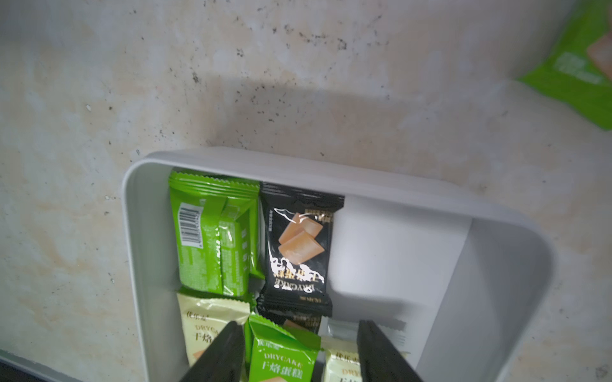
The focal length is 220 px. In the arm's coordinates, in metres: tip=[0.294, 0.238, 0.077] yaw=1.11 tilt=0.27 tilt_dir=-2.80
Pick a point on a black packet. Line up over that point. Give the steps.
Black packet: at (298, 252)
Where the gripper would land: (317, 263)
Offset right in the image ~ -0.011 m
Offset up in the image ~ 0.007 m
Image right, in the arm's axes = (cos(yaw), sin(yaw)) = (cos(1.11), sin(1.11)) = (0.445, 0.896)
Image up, in the arm's axes = (-sin(yaw), cos(yaw)) = (-0.896, 0.445)
Move = offset right * image right + offset up * image up = -0.011 * (0.445, 0.896) + 0.007 * (-0.896, 0.445) = (-0.011, -0.007) m
New position = tip + move = (0.294, 0.238) + (-0.011, -0.007) = (0.283, 0.231) m
Distance to move = sqrt((-0.011)**2 + (-0.007)**2) = 0.013 m
Lined up already (within 0.02 m)? 0.013 < 0.02, so yes
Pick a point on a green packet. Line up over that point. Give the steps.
Green packet: at (281, 358)
Where the gripper would land: (317, 263)
Offset right in the image ~ -0.020 m
Offset up in the image ~ -0.059 m
Image right, in the arm's axes = (cos(yaw), sin(yaw)) = (cos(1.11), sin(1.11)) = (0.445, 0.896)
Image up, in the arm's axes = (-sin(yaw), cos(yaw)) = (-0.896, 0.445)
Move = offset right * image right + offset up * image up = -0.020 * (0.445, 0.896) + (-0.059) * (-0.896, 0.445) = (0.044, -0.044) m
New position = tip + move = (0.294, 0.238) + (0.044, -0.044) = (0.338, 0.194) m
Distance to move = sqrt(0.044**2 + (-0.044)**2) = 0.062 m
Lined up already (within 0.02 m)? 0.062 >= 0.02, so no
